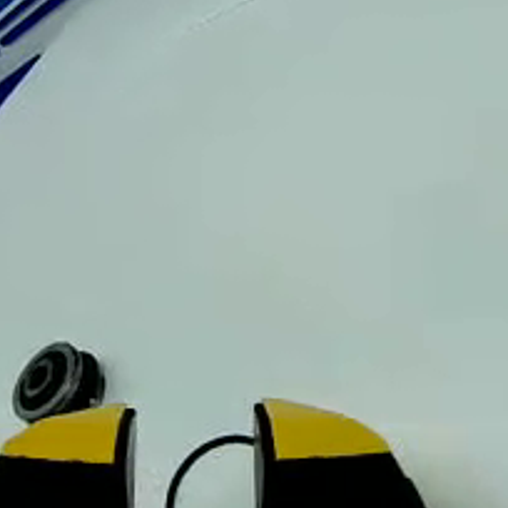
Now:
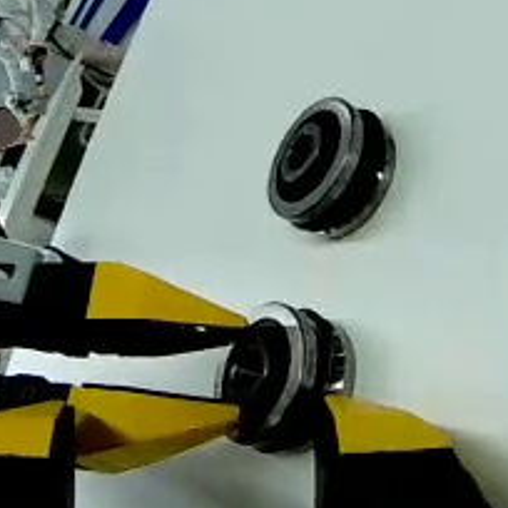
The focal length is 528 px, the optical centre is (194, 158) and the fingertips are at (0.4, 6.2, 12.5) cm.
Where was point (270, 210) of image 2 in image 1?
[12, 410]
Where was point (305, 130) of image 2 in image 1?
[42, 363]
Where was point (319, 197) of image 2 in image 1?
[45, 411]
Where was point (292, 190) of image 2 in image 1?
[29, 402]
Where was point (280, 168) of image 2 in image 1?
[23, 385]
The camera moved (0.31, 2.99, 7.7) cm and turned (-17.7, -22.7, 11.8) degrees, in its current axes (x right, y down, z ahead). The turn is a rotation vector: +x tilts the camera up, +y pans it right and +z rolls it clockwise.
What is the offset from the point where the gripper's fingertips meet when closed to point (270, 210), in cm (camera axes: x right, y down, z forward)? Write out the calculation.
In image 1: (12, 410)
Lens distortion: too large to triangulate
Depth ≈ 20.9 cm
Right of the camera = (x − centre x) × depth ÷ focal length = (270 − 194) × 20.9 ÷ 528 = 3.0 cm
Down from the camera = (y − centre y) × depth ÷ focal length = (210 − 158) × 20.9 ÷ 528 = 2.1 cm
From the fingertips = (right, down, depth) − fingertips = (3.0, 2.1, 20.9) − (0.4, 6.2, 12.5) = (2.6, -4.1, 8.4) cm
Would the fingertips close on that exact spot? no
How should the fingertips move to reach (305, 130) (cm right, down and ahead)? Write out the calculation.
In image 1: (42, 363)
Lens distortion: too large to triangulate
Depth ≈ 16.6 cm
Right of the camera = (x − centre x) × depth ÷ focal length = (305 − 194) × 16.6 ÷ 528 = 3.5 cm
Down from the camera = (y − centre y) × depth ÷ focal length = (130 − 158) × 16.6 ÷ 528 = -0.9 cm
From the fingertips = (right, down, depth) − fingertips = (3.5, -0.9, 16.6) − (0.4, 6.2, 12.5) = (3.1, -7.1, 4.1) cm
Would the fingertips close on that exact spot? no
